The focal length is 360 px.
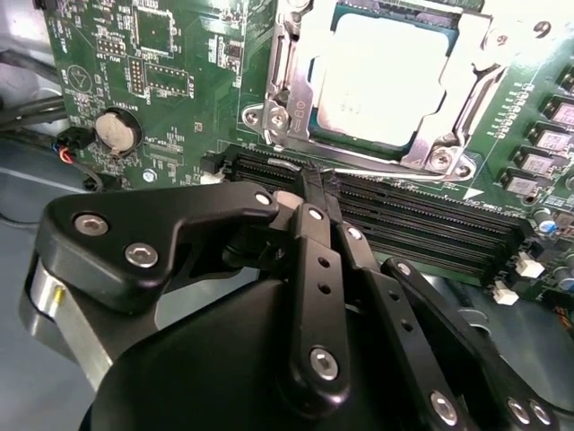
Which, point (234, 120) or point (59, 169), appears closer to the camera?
point (234, 120)

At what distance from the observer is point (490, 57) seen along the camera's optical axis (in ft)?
0.394

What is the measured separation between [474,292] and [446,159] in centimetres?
8.3

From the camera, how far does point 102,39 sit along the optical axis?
0.152 m

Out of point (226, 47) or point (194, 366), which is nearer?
point (194, 366)

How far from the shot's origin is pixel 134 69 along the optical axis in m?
0.157

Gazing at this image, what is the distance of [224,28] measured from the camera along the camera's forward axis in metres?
0.138

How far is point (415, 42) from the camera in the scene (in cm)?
12.1

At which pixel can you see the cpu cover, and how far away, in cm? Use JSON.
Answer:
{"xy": [470, 66], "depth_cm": 12.2}

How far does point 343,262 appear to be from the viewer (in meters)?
0.111

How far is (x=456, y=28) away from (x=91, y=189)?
18.7cm

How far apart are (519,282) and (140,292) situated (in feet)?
0.528

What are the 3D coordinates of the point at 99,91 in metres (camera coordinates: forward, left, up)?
(0.167, 0.088, 0.058)

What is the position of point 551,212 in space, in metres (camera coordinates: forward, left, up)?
(0.154, -0.116, 0.001)

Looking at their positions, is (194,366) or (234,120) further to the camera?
(234,120)

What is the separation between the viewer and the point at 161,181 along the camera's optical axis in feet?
0.629

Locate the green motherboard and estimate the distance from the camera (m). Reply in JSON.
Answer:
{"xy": [180, 54], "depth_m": 0.148}

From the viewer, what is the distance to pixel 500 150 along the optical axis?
0.469 feet

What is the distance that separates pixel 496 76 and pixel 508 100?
0.043ft
